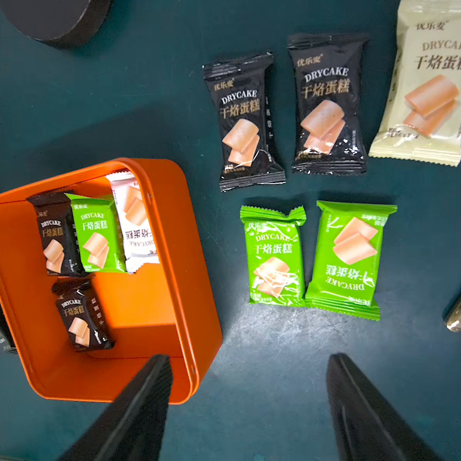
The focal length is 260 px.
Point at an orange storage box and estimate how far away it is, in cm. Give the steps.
Location: (156, 303)
Endpoints: (7, 321), (205, 265)
Apparent span = sqrt((205 - 7)**2 + (321 - 265)**2) = 206 px
True span ~ 20.1 cm
Depth = focal length * true span / apparent span = 260 * 20.1 / 206 = 25.4 cm
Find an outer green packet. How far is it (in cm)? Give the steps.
Location: (271, 229)
Endpoints: (272, 304), (273, 210)
Apparent span = sqrt((273 - 272)**2 + (304 - 210)**2) = 94 px
True span ~ 7.3 cm
Depth = focal length * true span / apparent span = 260 * 7.3 / 94 = 20.2 cm
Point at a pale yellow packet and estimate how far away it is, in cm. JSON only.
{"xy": [443, 29], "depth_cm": 15.3}
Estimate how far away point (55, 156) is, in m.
0.271
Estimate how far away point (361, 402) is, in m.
0.070
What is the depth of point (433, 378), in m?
0.206
